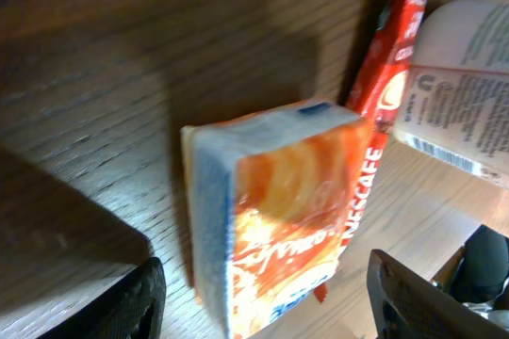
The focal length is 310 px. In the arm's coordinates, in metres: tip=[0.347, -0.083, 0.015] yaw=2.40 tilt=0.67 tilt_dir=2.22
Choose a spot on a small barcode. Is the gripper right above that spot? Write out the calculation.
Small barcode: at (453, 159)
Going straight down, the gripper lands at: (258, 280)
Offset right in the image ≈ 0.087 m
Offset up in the image ≈ 0.019 m
Image right, in the arm's axes = (cos(yaw), sin(yaw)) = (cos(2.40), sin(2.40)) = (-0.737, 0.675)
Image up, in the arm's axes = (-sin(yaw), cos(yaw)) = (-0.675, -0.737)
Move = offset right × image right + offset up × image up = 0.087 × (-0.737, 0.675) + 0.019 × (-0.675, -0.737) = (-0.077, 0.045) m
Target = tip + move = (0.347, -0.083) + (-0.077, 0.045) = (0.270, -0.038) m
Length of the move = √((-0.077)² + 0.045²) = 0.089 m
Lined up (within 0.02 m)? 0.089 ≥ 0.02, so no
